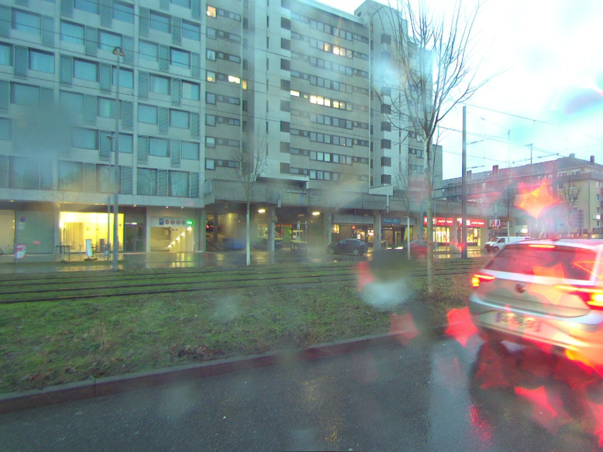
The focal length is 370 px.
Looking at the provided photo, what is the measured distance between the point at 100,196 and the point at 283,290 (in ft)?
98.3

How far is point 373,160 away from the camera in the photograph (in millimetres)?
61080

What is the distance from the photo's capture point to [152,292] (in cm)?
822

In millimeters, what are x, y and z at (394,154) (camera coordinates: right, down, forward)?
(15374, -11273, 60310)

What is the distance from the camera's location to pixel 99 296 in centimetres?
769

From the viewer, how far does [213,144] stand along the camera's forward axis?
49460 millimetres

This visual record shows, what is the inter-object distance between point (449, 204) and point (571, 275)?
50905 millimetres

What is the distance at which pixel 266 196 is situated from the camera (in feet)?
121

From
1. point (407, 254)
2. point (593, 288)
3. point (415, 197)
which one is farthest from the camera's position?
point (415, 197)

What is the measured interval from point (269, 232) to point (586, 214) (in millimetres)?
73680

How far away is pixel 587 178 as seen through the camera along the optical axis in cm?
7629

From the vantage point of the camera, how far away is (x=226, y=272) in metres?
12.2

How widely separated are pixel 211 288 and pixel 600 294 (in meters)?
6.92

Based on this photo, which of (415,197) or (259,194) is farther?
(415,197)

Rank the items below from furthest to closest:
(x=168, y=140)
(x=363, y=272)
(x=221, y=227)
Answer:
(x=221, y=227)
(x=168, y=140)
(x=363, y=272)

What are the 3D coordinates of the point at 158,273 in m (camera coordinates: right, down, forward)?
(-4.51, 1.45, 12.06)

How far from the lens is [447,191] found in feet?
129

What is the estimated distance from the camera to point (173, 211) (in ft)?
124

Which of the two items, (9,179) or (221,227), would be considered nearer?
(9,179)

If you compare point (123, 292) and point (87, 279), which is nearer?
point (123, 292)

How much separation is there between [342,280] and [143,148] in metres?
30.3

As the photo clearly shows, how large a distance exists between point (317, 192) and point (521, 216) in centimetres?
3882

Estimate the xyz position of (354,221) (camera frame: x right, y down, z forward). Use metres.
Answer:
(7.42, -0.65, 51.94)
